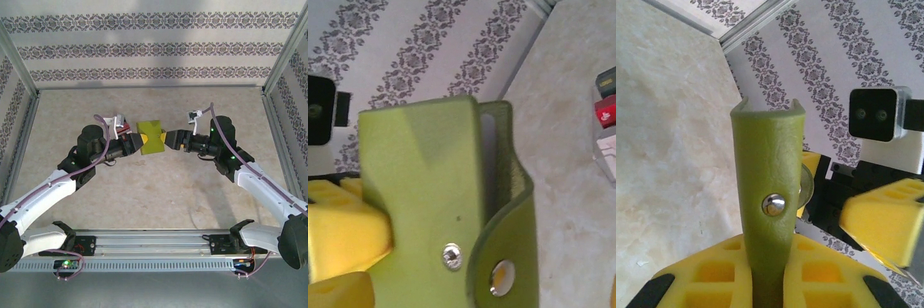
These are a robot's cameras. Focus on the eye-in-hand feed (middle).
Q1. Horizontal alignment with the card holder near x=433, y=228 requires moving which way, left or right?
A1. Left.

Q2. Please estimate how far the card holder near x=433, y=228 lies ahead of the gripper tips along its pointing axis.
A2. 2.6 cm.

